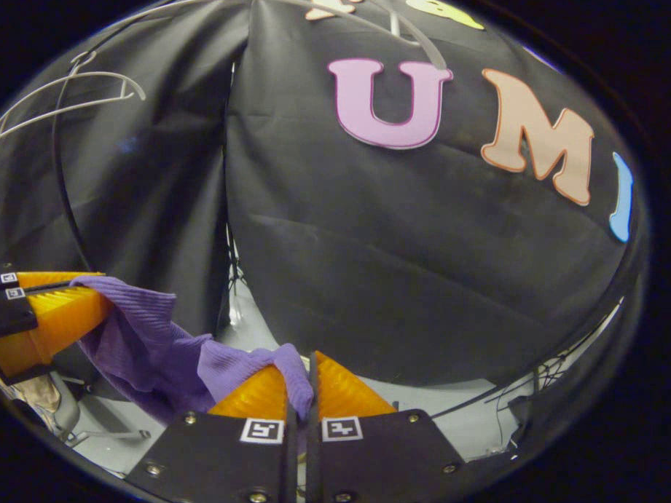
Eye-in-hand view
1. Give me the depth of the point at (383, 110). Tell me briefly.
About 43.9 centimetres.
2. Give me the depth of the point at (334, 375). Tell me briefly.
Looks like 10.6 centimetres.
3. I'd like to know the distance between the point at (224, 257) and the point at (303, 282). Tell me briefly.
roughly 28.3 centimetres
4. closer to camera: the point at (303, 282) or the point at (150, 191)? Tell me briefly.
Going with the point at (150, 191).
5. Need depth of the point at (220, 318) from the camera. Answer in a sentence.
It's about 76.2 centimetres away.
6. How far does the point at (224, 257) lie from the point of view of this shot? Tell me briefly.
Roughly 69.8 centimetres.
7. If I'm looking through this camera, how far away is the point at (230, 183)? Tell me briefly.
61.4 centimetres from the camera.
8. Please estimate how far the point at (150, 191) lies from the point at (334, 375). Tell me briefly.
Just about 65.8 centimetres.
